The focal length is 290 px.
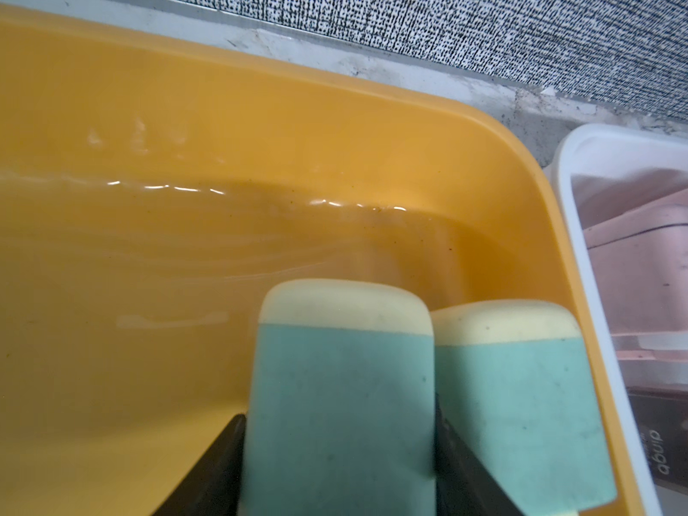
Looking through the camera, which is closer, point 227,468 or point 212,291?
point 227,468

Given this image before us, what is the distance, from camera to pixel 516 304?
0.362ft

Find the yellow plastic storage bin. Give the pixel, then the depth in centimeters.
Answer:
(177, 134), 12.8 centimeters

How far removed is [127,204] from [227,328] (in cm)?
7.7

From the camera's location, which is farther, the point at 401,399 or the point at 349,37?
the point at 349,37

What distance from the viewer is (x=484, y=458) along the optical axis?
0.294 ft

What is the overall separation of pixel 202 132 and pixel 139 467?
0.14 meters

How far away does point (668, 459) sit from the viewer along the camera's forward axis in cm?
18.4

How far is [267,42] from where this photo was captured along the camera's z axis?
0.689 ft

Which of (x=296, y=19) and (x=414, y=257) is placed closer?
(x=414, y=257)

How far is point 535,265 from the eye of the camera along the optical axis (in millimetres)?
140

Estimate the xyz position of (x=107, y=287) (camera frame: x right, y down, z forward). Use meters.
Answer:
(-0.110, 0.013, 0.129)

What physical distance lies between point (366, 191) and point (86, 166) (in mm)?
144

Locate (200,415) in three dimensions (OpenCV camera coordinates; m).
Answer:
(-0.066, 0.068, 0.128)

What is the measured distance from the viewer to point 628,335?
0.16 m

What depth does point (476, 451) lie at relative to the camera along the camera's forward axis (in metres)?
0.09

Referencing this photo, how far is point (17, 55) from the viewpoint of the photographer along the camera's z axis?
0.309ft

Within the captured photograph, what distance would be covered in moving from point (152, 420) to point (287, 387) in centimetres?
9.3
